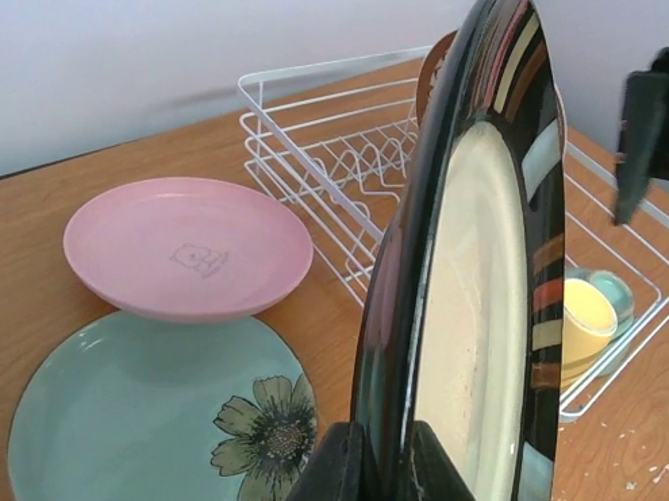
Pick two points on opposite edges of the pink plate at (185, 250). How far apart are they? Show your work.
Actual span ≈ 19.6 cm
Edge pixels: (65, 249), (312, 249)
Span in the image = 312 − 65 = 247 px
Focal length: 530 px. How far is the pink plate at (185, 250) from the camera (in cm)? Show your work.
Depth = focal length × actual span / span in the image = 530 × 19.6 / 247 = 42.1 cm
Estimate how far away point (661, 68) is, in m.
0.274
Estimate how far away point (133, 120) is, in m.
0.567
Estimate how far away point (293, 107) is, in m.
0.680
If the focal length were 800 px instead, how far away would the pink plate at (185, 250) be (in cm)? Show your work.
Depth = focal length × actual span / span in the image = 800 × 19.6 / 247 = 63.5 cm
